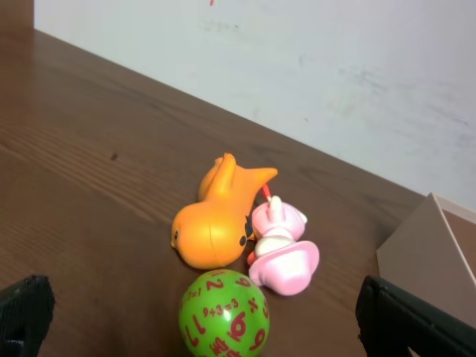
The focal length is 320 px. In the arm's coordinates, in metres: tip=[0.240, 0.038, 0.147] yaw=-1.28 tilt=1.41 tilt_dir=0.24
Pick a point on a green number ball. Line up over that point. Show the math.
Green number ball: at (225, 312)
Going straight down, the gripper lands: below the picture
Error right in the picture ≈ 0.050 m
Error up in the picture ≈ 0.063 m
Picture right, in the arm's axes = (cos(yaw), sin(yaw)) = (cos(-1.28), sin(-1.28)) = (0.287, -0.958)
Picture up, in the arm's axes = (-sin(yaw), cos(yaw)) = (0.958, 0.287)
Move = error right * picture right + error up * picture up = 0.050 * (0.287, -0.958) + 0.063 * (0.958, 0.287) = (0.075, -0.030) m
Target = tip + move = (0.240, 0.038) + (0.075, -0.030) = (0.315, 0.008) m
Length of the move = sqrt(0.075^2 + (-0.030)^2) = 0.081 m
Lined up before moving (within 0.02 m)? 0.081 >= 0.02, so no
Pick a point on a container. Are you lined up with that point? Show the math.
Container: at (445, 259)
Going straight down, the gripper lands: below the picture
Error right in the picture ≈ 0.245 m
Error up in the picture ≈ 0.129 m
Picture right, in the arm's axes = (cos(yaw), sin(yaw)) = (cos(-1.28), sin(-1.28)) = (0.287, -0.958)
Picture up, in the arm's axes = (-sin(yaw), cos(yaw)) = (0.958, 0.287)
Move = error right * picture right + error up * picture up = 0.245 * (0.287, -0.958) + 0.129 * (0.958, 0.287) = (0.194, -0.198) m
Target = tip + move = (0.240, 0.038) + (0.194, -0.198) = (0.434, -0.160) m
Length of the move = sqrt(0.194^2 + (-0.198)^2) = 0.277 m
Lined up (within 0.02 m)? 0.277 >= 0.02, so no
